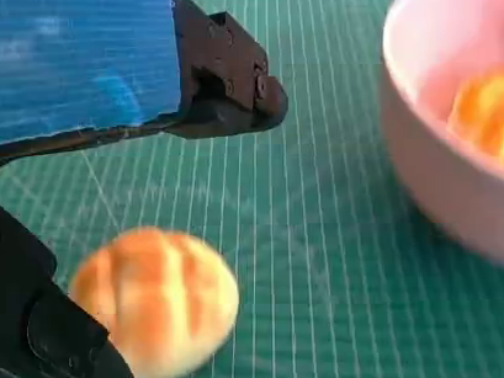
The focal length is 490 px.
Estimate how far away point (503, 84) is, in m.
0.256
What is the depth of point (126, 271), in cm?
21.5
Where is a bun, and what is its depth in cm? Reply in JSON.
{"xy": [157, 302], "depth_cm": 20.5}
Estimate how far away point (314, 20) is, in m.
0.409
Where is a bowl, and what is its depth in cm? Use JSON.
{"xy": [457, 185], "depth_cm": 19.6}
